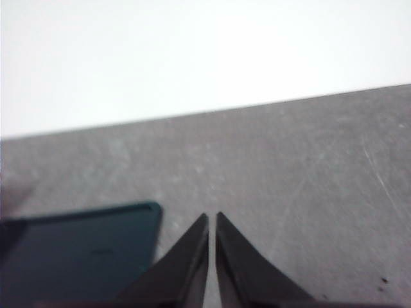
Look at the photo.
[INFO] range to the dark plate near (84, 246): 38 cm.
[INFO] estimated 3D distance, the dark plate near (84, 246) to pixel (294, 259): 26 cm.
[INFO] pixel (371, 102) camera distance: 67 cm.
[INFO] closer: pixel (318, 211) or pixel (56, 74): Pixel (318, 211).
[INFO] pixel (202, 197) depth: 44 cm.
[INFO] pixel (294, 259) depth from viewpoint: 32 cm.
[INFO] pixel (92, 13) observed depth: 63 cm.
